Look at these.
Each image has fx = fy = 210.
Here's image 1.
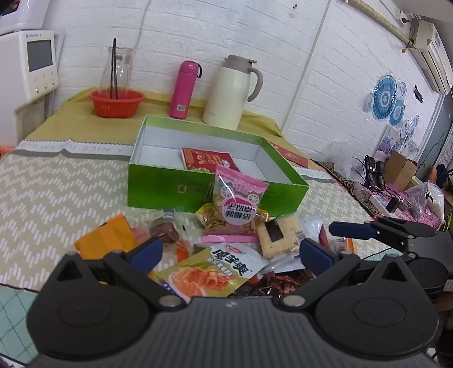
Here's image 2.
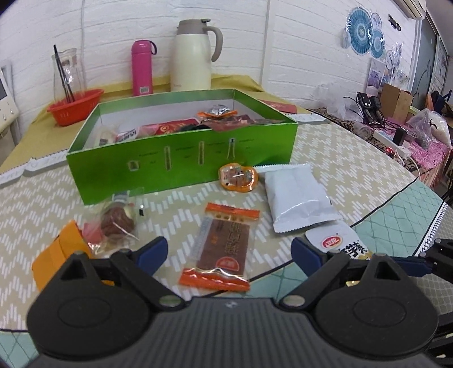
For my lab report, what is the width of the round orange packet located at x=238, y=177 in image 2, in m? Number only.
0.032

